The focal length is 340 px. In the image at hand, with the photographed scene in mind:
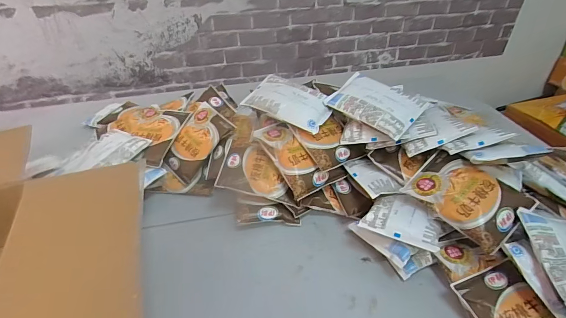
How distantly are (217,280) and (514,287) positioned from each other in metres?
0.37

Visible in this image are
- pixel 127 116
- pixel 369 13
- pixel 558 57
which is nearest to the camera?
pixel 127 116

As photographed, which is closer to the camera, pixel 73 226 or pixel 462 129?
pixel 73 226

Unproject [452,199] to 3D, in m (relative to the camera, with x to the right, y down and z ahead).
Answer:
(0.218, 0.052, 0.440)

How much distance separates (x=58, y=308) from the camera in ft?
1.04

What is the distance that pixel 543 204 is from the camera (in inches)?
20.45

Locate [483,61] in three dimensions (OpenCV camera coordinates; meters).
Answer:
(0.788, -0.383, 1.350)

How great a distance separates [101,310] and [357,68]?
3.612 ft

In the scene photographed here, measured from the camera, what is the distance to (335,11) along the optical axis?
3.505 feet

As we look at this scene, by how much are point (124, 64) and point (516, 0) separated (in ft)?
4.40

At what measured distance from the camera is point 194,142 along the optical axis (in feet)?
1.96

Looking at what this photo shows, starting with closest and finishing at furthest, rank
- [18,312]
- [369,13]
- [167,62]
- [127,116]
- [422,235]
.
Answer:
[18,312]
[422,235]
[127,116]
[167,62]
[369,13]

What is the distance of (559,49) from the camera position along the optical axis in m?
1.50

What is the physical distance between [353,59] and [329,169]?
79.2 cm

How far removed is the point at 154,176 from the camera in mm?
560

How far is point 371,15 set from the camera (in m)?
1.12

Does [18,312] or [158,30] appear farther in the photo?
[158,30]

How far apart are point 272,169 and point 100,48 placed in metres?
0.69

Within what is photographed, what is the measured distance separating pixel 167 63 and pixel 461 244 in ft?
2.93

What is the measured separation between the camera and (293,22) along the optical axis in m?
1.05

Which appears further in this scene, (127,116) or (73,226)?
(127,116)

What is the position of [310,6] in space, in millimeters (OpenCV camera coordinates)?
(84, -459, 1036)

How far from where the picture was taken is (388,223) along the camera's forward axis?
0.45m
